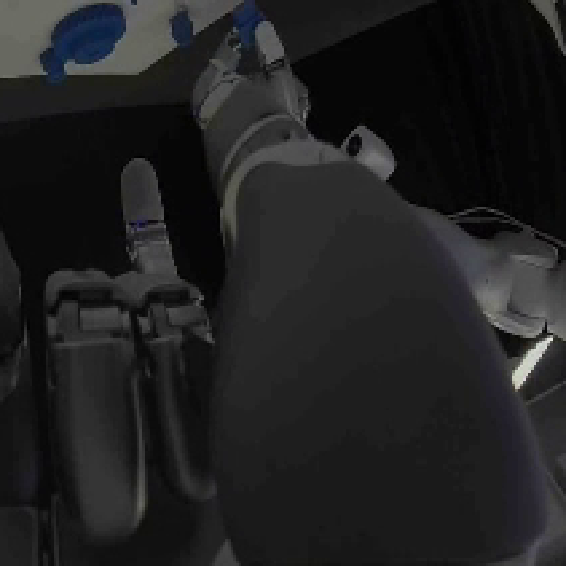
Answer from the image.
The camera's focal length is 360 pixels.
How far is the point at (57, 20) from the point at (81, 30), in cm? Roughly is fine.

roughly 2cm

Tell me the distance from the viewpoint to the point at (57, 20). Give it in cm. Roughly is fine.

roughly 20cm

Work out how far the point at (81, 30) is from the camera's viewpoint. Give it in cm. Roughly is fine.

roughly 21cm

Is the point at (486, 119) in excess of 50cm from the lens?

yes

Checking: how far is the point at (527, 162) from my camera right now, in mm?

roughly 1268mm

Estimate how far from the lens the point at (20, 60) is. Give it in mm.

roughly 217mm

